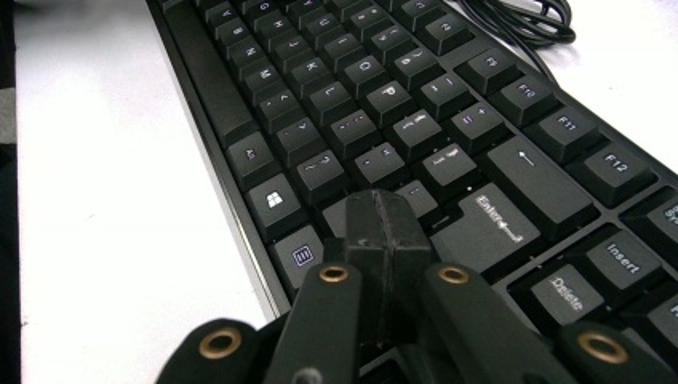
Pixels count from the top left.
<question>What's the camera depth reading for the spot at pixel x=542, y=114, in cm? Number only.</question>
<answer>12.4</answer>
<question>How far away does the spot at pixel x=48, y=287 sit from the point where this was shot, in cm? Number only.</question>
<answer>14.0</answer>
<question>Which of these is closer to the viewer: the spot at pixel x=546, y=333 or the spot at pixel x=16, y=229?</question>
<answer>spot at pixel x=546, y=333</answer>
